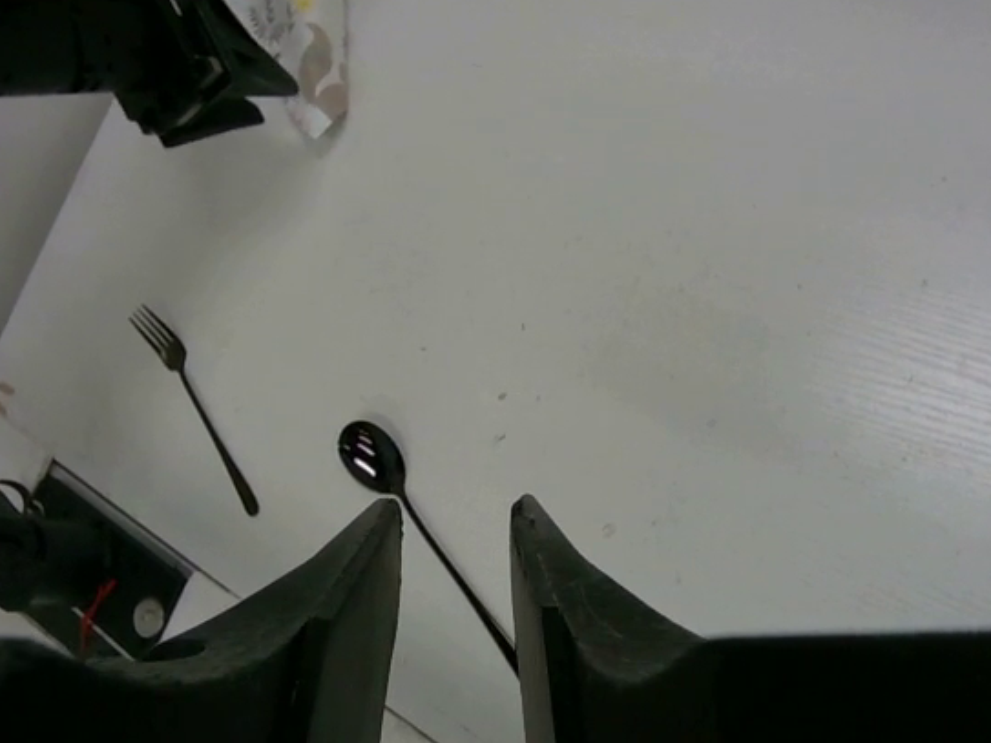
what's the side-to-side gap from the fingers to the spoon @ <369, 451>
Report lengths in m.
Left 0.065 m.
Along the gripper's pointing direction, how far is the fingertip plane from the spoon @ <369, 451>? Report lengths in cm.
20.2 cm.
